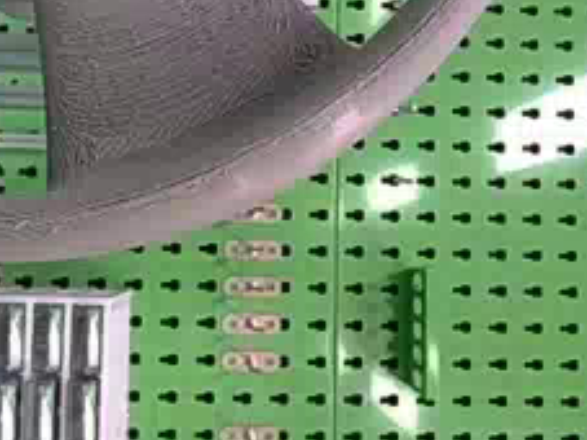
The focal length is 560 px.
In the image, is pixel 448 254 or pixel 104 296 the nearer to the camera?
pixel 104 296

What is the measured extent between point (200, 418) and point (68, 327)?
23.0cm

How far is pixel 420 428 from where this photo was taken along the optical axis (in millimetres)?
717

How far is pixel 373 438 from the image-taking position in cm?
70.7

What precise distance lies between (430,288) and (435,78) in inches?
11.10

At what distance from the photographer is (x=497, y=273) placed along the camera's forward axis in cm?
74.5

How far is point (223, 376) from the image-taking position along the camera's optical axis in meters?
0.688

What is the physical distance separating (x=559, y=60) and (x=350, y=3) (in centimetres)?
28.7

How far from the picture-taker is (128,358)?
2.157 feet

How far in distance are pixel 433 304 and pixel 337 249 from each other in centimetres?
13.2

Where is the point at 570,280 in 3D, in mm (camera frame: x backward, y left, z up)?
(-757, -350, -78)

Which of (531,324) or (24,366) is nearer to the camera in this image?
(24,366)

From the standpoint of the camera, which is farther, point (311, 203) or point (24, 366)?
point (311, 203)

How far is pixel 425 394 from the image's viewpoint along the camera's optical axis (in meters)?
0.663

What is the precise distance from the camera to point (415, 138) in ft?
2.451

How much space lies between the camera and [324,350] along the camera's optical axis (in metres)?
0.706

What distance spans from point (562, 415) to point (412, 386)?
20.3 cm

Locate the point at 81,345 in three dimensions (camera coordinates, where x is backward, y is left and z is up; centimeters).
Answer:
(-53.5, 21.2, -12.5)

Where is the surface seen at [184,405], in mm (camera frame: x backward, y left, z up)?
(-679, 135, -230)

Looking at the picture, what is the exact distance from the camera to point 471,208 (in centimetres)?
74.9

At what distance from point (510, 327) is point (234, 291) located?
0.354 meters
